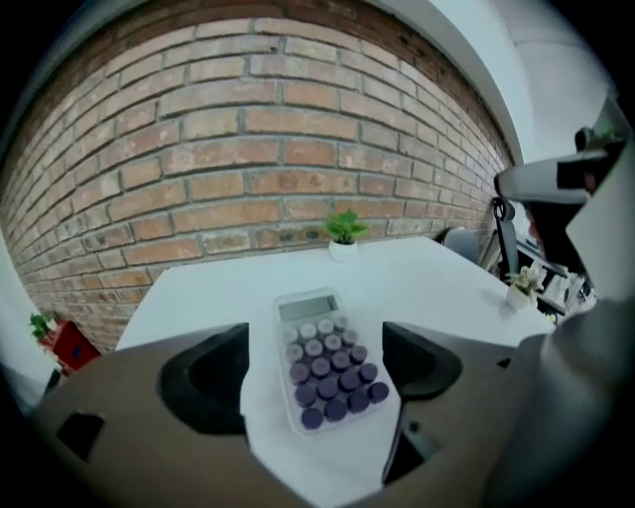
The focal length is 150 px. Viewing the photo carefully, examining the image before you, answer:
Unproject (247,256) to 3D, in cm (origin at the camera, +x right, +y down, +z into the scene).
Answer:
(-16.0, 0.8, 32.2)

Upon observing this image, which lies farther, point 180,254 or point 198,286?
point 180,254

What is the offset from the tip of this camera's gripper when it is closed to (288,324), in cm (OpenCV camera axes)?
(-4.2, 3.0, 5.2)

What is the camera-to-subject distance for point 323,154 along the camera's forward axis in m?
0.273

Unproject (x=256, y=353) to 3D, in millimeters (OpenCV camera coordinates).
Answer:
(-74, 121, 153)

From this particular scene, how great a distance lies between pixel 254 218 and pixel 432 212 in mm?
573

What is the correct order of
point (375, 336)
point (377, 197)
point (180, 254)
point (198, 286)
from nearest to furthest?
point (375, 336) < point (198, 286) < point (180, 254) < point (377, 197)

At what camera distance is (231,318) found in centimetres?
18.9

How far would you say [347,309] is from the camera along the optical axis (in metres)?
0.218

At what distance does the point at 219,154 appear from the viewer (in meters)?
0.213

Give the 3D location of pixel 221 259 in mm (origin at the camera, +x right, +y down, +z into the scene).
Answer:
(-217, 15, 305)

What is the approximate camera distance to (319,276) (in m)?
0.282

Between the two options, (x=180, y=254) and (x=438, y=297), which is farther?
(x=180, y=254)

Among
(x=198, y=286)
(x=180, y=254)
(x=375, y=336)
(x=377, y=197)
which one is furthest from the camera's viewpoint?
(x=377, y=197)

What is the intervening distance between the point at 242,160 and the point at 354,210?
0.884 feet

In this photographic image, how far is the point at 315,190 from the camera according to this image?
0.304 meters

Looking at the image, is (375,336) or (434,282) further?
(434,282)

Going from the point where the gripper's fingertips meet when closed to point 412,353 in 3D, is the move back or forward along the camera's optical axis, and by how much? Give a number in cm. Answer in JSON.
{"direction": "back", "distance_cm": 6.2}

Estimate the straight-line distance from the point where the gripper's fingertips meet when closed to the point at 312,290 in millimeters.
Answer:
142

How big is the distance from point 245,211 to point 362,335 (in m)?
0.298

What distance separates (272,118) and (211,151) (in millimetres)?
125

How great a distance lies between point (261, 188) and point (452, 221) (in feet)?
2.507

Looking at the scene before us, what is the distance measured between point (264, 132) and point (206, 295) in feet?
1.009

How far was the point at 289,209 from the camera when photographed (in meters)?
0.306

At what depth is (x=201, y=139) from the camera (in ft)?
0.618

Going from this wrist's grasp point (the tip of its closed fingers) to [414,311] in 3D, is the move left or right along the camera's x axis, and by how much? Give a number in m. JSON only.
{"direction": "right", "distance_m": 0.151}

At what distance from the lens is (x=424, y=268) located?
0.313 metres
